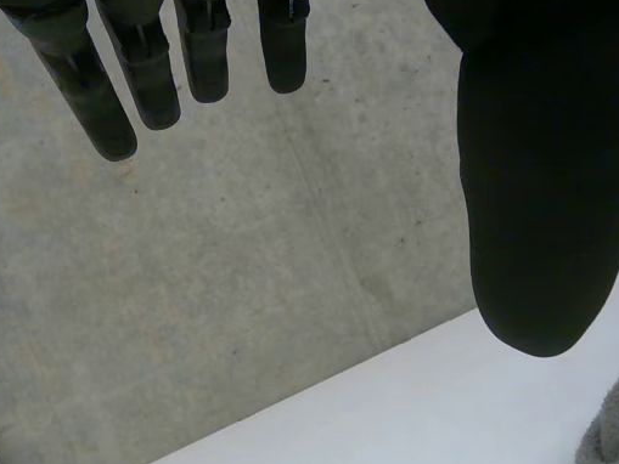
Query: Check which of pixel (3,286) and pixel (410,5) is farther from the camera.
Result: Pixel (410,5), by depth.
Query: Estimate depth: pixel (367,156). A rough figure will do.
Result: I'd estimate 746 mm.
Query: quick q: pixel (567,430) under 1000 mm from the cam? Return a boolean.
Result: True
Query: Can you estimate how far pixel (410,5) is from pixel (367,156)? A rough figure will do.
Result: About 245 mm apart.
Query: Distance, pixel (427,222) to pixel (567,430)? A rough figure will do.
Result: 387 mm
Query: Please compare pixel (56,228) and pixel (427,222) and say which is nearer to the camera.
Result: Pretty sure it's pixel (56,228).
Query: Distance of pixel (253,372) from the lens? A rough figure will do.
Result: About 713 mm.
